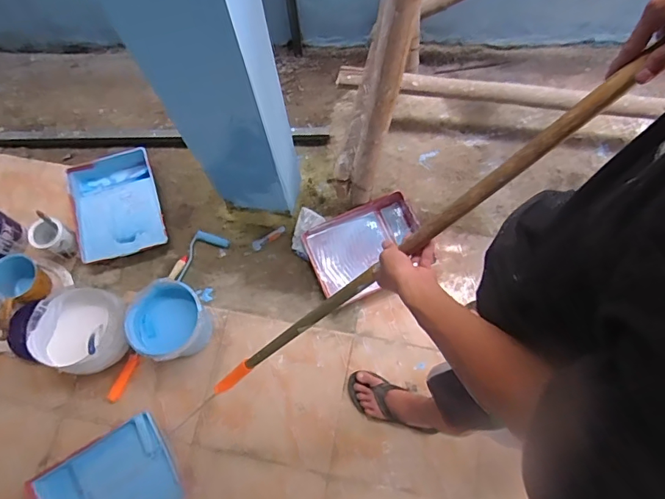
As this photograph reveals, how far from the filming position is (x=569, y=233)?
447 millimetres

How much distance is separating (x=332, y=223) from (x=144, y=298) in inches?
24.58

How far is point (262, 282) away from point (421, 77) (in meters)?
0.857

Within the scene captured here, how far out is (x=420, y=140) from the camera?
168.1 centimetres

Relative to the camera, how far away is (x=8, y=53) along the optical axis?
1.906 m

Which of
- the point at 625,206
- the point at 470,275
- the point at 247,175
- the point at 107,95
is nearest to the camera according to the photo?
the point at 625,206

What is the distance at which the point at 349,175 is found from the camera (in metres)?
1.387

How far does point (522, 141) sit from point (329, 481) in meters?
1.321

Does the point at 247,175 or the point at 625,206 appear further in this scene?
the point at 247,175

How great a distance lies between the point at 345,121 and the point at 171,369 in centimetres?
104.4

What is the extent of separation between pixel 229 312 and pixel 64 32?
51.67 inches

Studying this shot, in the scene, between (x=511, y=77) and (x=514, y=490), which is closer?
(x=514, y=490)

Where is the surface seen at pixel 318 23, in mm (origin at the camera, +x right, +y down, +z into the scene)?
(-53, -867, 1761)

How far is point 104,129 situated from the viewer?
1.706 metres

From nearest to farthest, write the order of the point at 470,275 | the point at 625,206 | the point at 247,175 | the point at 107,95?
the point at 625,206
the point at 247,175
the point at 470,275
the point at 107,95

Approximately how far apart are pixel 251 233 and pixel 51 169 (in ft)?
2.668

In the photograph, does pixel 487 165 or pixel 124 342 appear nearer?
pixel 124 342

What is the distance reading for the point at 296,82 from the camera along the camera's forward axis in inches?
71.76

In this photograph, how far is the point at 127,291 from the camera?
1.544 m

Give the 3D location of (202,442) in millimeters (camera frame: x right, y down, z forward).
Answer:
(-377, 561, 1336)

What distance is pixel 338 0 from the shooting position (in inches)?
66.37

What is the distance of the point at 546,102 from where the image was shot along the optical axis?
4.941ft

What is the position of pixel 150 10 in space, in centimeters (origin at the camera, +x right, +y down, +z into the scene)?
(-32.2, -42.4, 81.6)
